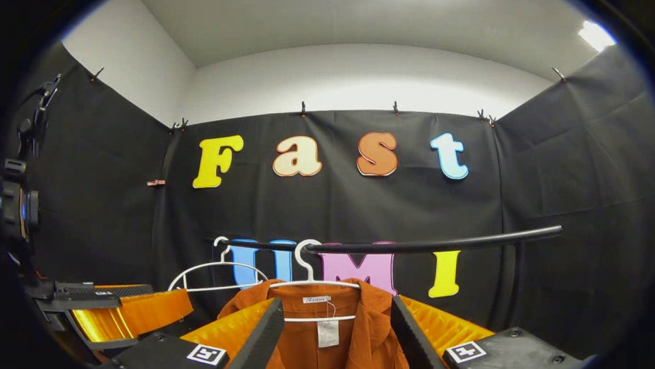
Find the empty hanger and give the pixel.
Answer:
(214, 273)

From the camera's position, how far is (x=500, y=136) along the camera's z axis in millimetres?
987

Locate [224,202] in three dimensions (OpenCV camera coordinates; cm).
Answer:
(-47.5, 8.9, 96.2)

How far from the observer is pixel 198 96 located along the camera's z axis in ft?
5.28

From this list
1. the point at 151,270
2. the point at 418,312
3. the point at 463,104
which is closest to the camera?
the point at 418,312

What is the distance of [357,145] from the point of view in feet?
3.39

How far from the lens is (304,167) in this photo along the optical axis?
1.01 meters

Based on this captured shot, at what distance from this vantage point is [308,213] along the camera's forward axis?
0.95 m

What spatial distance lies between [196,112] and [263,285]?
5.750ft

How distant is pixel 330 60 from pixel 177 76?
140.5 cm

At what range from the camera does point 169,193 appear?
978mm

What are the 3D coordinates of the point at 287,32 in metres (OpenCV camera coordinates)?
(-0.378, -1.581, 1.592)

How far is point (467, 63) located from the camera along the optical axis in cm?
163.1

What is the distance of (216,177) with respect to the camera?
3.273ft

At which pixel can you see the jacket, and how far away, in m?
(330, 367), 0.346 m

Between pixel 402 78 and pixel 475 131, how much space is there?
2.745ft

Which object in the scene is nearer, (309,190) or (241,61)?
(309,190)

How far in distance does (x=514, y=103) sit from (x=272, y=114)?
2.13 metres

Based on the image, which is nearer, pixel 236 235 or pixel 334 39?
pixel 236 235
